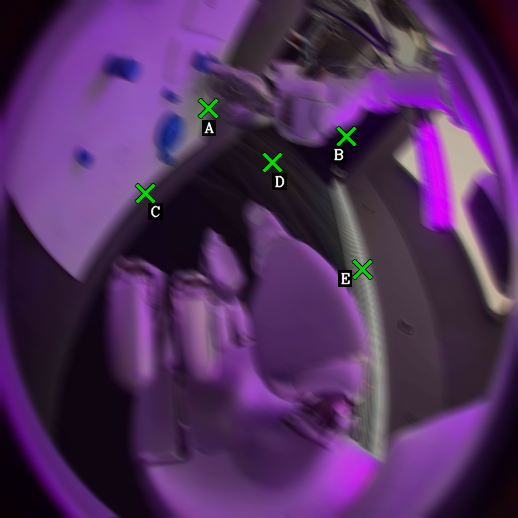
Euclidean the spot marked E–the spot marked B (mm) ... 2343
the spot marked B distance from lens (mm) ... 2337
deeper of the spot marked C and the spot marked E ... spot marked E
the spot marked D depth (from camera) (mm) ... 1464
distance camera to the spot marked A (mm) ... 284
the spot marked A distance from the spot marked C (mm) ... 230
